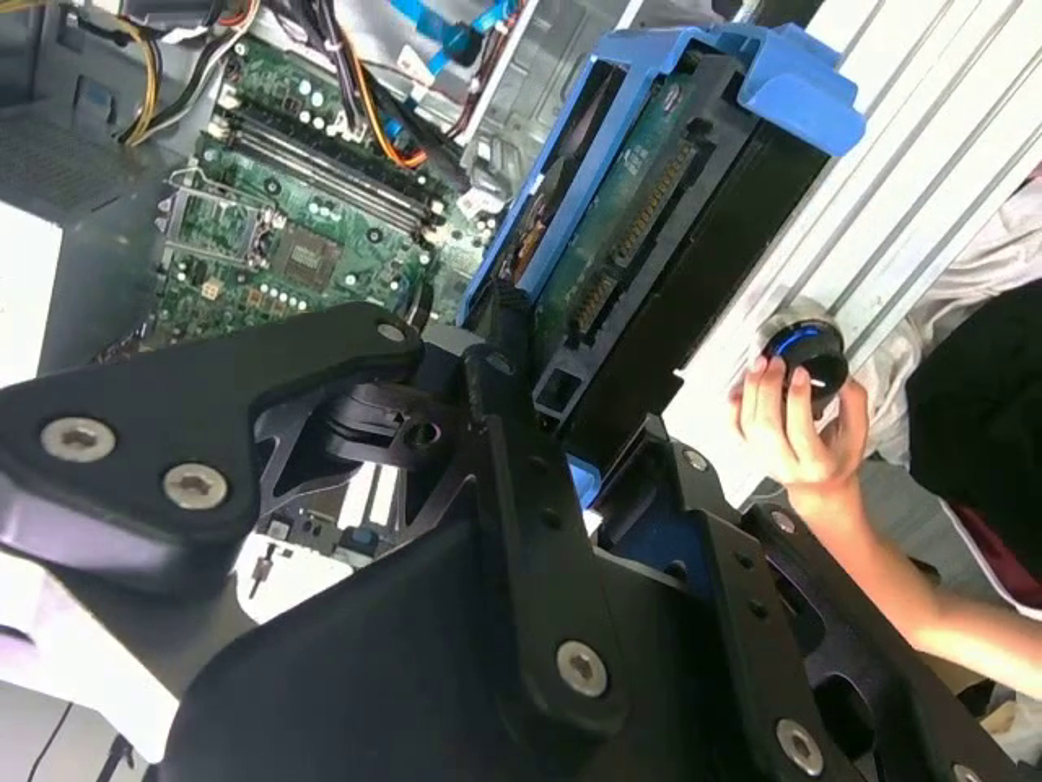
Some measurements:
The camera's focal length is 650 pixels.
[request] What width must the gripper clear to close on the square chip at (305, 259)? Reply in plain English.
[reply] Around 4 centimeters across.
